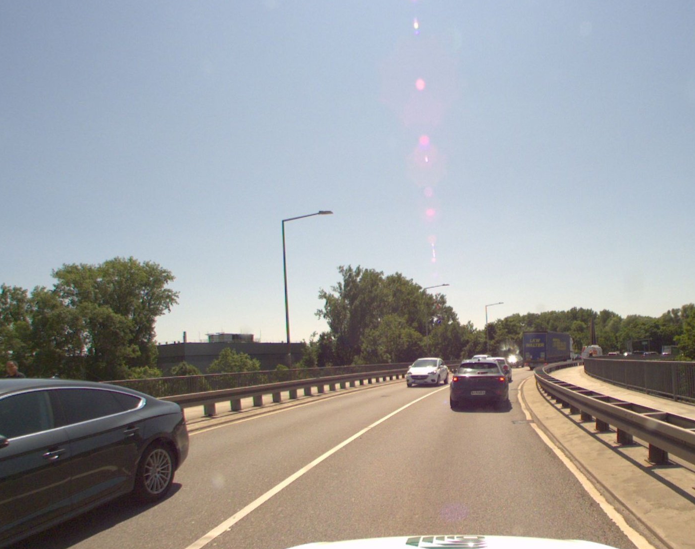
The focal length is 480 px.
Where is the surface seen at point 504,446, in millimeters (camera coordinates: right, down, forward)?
(2564, 2765, 7393)

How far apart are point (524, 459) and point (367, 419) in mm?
5607

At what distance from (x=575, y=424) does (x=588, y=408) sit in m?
1.33

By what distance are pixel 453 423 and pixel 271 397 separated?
10428mm

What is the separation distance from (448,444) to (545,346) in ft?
137

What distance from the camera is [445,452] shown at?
7094mm

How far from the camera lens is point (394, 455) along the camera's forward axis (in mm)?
7217

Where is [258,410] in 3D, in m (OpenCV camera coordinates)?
(-2.57, 3.93, 14.47)

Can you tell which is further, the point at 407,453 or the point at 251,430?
the point at 251,430

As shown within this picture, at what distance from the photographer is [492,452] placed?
22.8ft

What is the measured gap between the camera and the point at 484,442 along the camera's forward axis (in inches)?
308

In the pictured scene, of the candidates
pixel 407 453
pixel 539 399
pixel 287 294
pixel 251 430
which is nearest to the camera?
pixel 407 453

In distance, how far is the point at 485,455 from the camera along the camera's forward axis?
6.72 m

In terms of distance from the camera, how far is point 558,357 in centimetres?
5045

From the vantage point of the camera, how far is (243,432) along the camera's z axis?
10.4m

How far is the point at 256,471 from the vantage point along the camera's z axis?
6.57 meters

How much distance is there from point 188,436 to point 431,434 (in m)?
4.50

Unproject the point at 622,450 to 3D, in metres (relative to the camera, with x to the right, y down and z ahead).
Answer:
(3.77, 2.35, 5.88)

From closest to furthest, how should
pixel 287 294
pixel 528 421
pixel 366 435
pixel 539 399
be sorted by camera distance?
1. pixel 366 435
2. pixel 528 421
3. pixel 539 399
4. pixel 287 294

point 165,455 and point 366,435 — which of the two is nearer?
point 165,455

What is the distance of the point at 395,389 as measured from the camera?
22.4m

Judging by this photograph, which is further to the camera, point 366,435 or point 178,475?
point 366,435

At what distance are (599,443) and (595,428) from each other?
129cm
